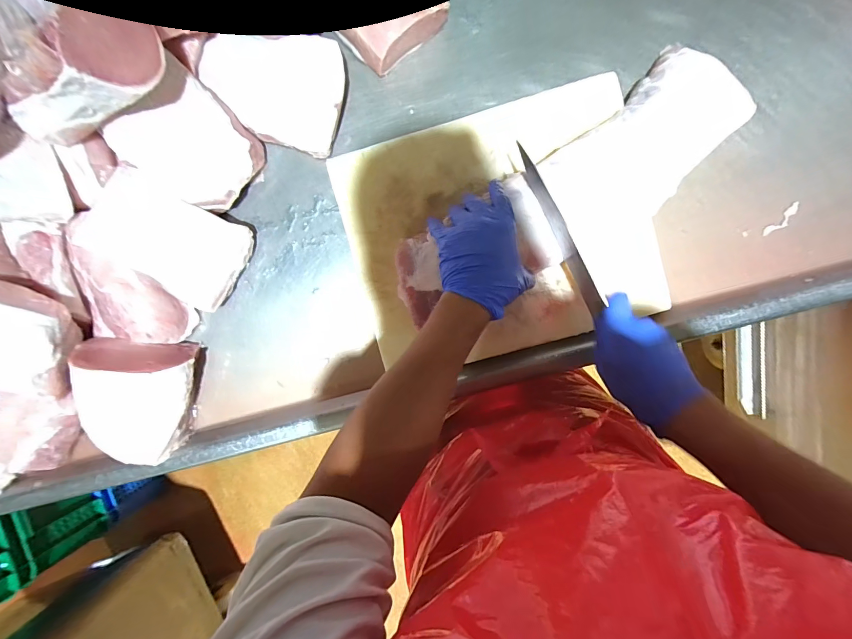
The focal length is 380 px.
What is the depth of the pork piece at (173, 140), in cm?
46.2
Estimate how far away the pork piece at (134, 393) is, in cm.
48.1
